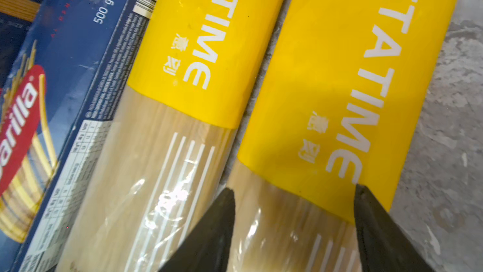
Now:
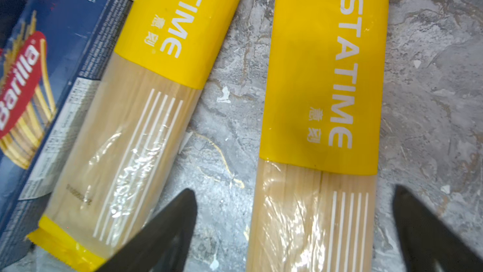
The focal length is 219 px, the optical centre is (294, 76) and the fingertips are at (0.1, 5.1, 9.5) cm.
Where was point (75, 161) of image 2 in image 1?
[83, 227]
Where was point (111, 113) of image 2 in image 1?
[124, 166]
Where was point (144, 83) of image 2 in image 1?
[164, 126]
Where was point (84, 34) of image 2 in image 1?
[91, 64]
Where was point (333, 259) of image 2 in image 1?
out of view
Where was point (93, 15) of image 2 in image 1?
[102, 40]
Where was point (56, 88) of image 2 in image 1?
[58, 136]
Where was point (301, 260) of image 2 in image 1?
out of view
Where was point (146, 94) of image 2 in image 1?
[166, 140]
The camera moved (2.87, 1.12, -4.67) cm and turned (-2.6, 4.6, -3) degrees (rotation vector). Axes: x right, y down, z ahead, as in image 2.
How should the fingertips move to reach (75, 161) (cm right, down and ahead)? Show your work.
Match in image 1: (83, 227)
Lens distortion: small
Corrected for the turn = (83, 227) rotated by (2.6, -4.6, 3) degrees = (45, 213)
Disparity in y = 213 − 161 = 52 px
Pixels from centre = 213 − 76 = 137 px
Depth = (focal length × move down − pixels from centre × move ahead) ÷ disparity = (219 × 1.12 − 137 × (-4.67)) ÷ 52 = (245.28 − (-639.79)) ÷ 52 = 885.07 ÷ 52 = 17.0 cm
Right of the camera ≈ -17.0 cm
Down from the camera ≈ 6.3 cm
From the fingertips = (right, down, depth) − fingertips = (-17.0, 6.3, 17.0) − (0.1, 5.1, 9.5) = (-17.1, 1.2, 7.5) cm
Would closing now pinch that exact spot? no
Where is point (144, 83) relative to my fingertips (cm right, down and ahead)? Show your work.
Match in image 1: (164, 126)
Lens distortion: small, but non-square pixels can throw off triangulation
Estimated depth ≈ 16.6 cm
Right of the camera = (x − centre x) × depth ÷ focal length = (144 − 294) × 16.6 ÷ 219 = -11.4 cm
Down from the camera = (y − centre y) × depth ÷ focal length = (83 − 76) × 16.6 ÷ 219 = 0.5 cm
From the fingertips = (right, down, depth) − fingertips = (-11.4, 0.5, 16.6) − (0.1, 5.1, 9.5) = (-11.5, -4.6, 7.1) cm
Would closing now pinch that exact spot? no
